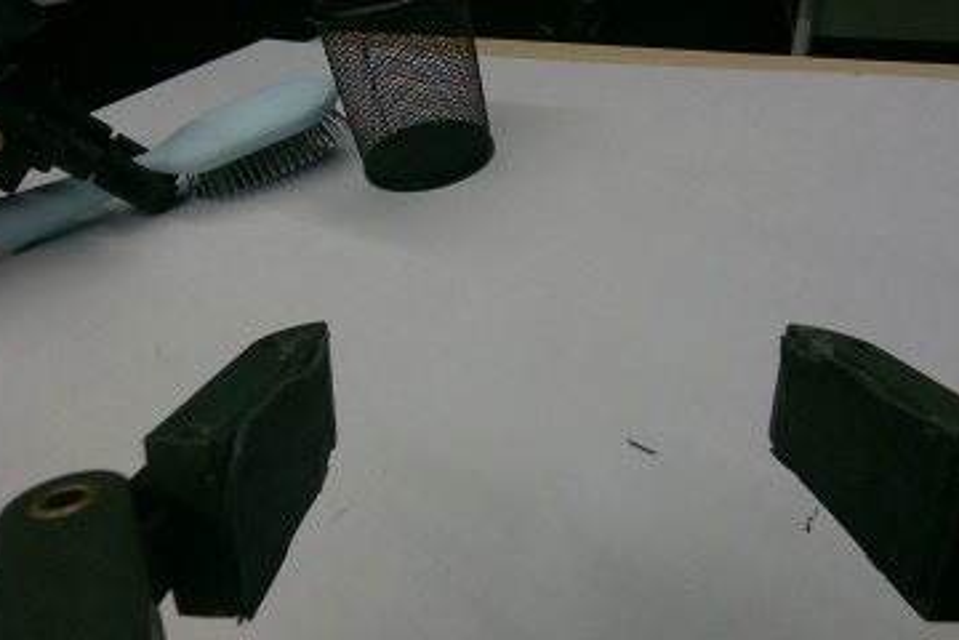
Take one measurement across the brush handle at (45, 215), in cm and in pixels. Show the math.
True size ~ 2.9 cm
Endpoints: (37, 186), (51, 235)
Apparent size = sqrt((51 - 37)**2 + (235 - 186)**2) = 51 px
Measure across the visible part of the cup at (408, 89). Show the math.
True size ~ 7.6 cm
Endpoints: (343, 101), (480, 77)
Apparent size = sqrt((480 - 343)**2 + (101 - 77)**2) = 139 px
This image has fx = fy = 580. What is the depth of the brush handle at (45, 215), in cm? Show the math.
Distance = focal length * true size / apparent size = 580 * 2.9 / 51 = 33.0 cm
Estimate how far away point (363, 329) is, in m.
0.25
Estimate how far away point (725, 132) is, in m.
0.34
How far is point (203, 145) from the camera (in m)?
0.34
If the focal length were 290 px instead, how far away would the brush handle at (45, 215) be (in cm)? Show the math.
Distance = focal length * true size / apparent size = 290 * 2.9 / 51 = 16.5 cm
